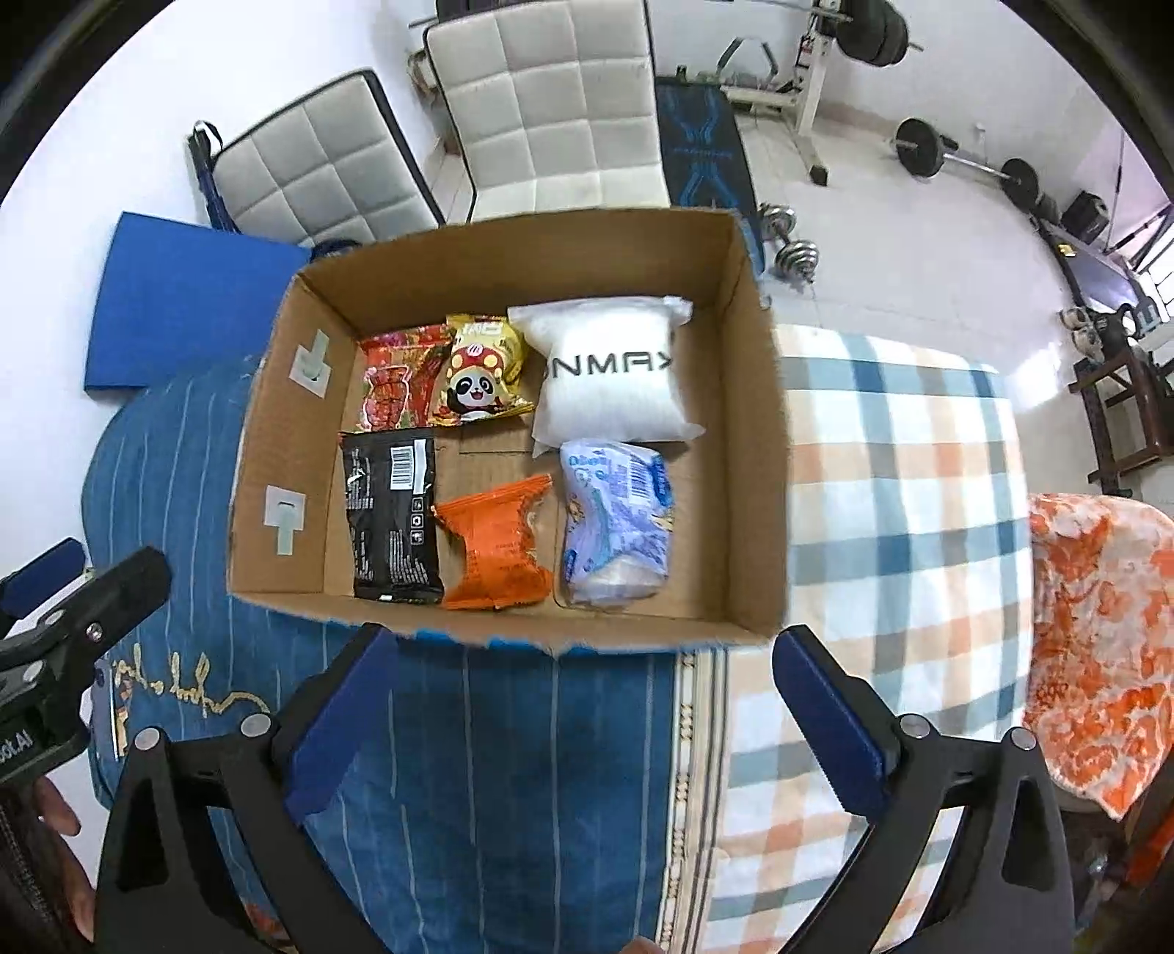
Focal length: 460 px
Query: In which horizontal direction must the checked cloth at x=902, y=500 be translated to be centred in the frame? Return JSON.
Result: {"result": "left"}
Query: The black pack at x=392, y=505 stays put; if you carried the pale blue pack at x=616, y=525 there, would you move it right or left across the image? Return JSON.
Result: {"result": "left"}
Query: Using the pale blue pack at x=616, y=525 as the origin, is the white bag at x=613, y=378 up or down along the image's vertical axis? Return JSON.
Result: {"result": "up"}
